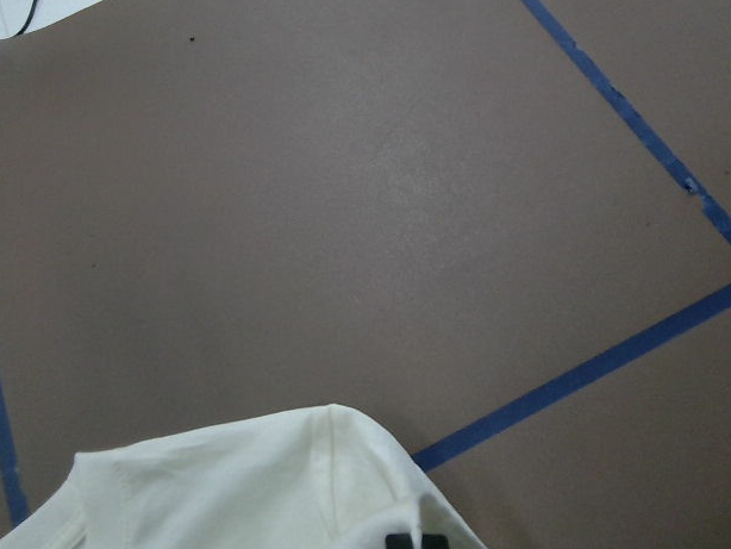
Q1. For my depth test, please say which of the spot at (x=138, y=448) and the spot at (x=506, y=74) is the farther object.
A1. The spot at (x=506, y=74) is farther.

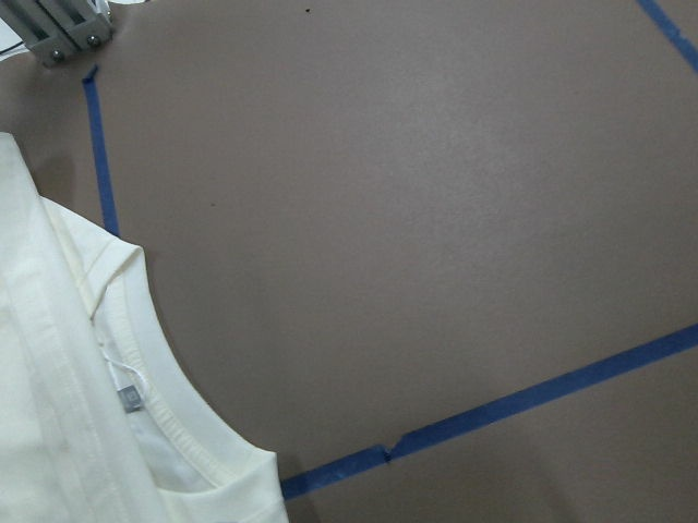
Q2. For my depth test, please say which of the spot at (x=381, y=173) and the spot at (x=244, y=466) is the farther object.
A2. The spot at (x=381, y=173) is farther.

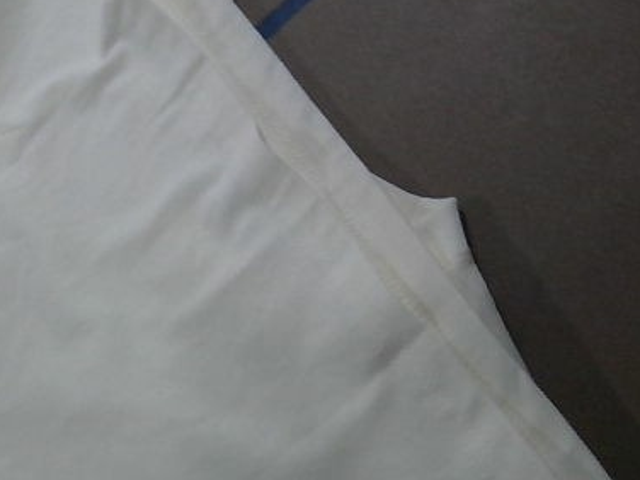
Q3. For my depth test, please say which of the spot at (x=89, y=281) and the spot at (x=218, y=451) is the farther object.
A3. The spot at (x=89, y=281) is farther.

